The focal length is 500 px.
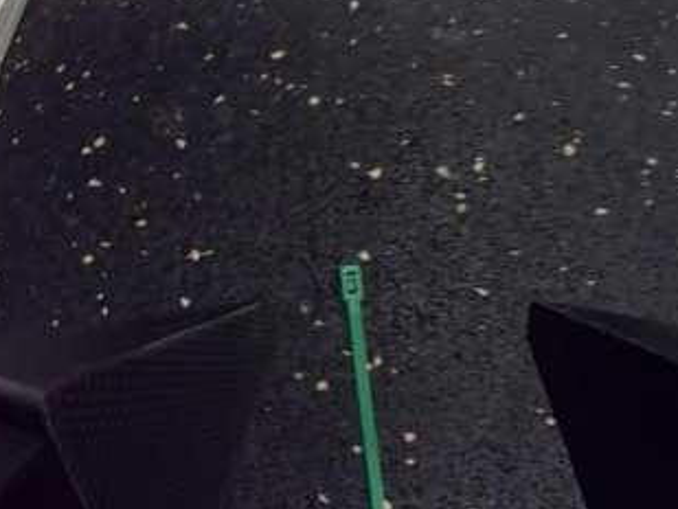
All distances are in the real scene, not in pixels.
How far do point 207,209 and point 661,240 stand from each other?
22.7 centimetres

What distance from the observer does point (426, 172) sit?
0.230m

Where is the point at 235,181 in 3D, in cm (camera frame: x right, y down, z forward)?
(-4.9, -3.4, 23.1)

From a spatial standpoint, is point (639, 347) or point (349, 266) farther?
point (349, 266)

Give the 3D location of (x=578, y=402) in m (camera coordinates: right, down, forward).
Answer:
(0.042, 0.028, 0.080)

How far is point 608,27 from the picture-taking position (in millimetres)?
252

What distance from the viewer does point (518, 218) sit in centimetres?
22.3

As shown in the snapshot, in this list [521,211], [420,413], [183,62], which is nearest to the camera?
[420,413]

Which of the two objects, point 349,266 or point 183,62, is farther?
point 183,62

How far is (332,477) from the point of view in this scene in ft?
0.646

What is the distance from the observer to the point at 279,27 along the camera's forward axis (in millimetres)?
254

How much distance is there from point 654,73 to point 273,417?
0.930ft

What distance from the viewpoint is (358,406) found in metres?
0.204

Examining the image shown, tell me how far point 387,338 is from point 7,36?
304mm

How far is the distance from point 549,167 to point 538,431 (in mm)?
128

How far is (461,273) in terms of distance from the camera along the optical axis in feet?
0.714

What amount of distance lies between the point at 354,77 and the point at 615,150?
145 millimetres

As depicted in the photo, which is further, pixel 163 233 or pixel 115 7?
pixel 115 7

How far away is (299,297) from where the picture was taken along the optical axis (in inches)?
8.53

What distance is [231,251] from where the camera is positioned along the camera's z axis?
8.76 inches

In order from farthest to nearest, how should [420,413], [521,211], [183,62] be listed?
[183,62] > [521,211] > [420,413]

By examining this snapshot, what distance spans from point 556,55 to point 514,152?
0.238ft

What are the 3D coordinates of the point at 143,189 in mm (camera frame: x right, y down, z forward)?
(-97, -29, 231)
